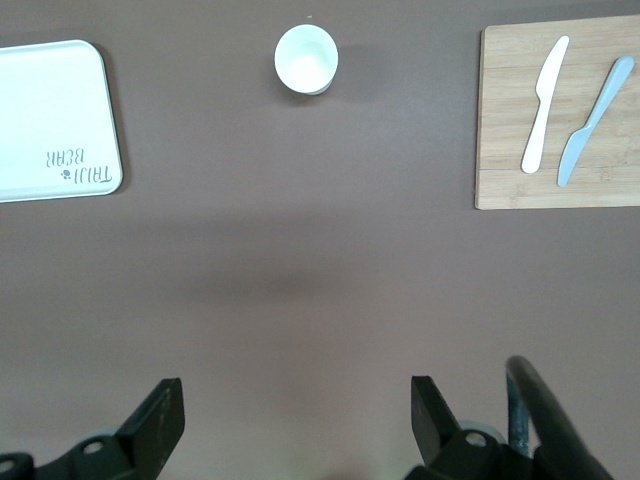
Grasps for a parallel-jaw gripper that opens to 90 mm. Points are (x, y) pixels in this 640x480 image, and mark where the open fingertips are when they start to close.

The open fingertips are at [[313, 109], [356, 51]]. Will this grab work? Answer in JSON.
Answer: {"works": false, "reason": "slips"}

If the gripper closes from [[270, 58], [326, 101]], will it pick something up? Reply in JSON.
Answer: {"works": true}

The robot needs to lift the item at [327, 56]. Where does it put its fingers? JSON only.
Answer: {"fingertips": [[282, 87], [341, 53]]}

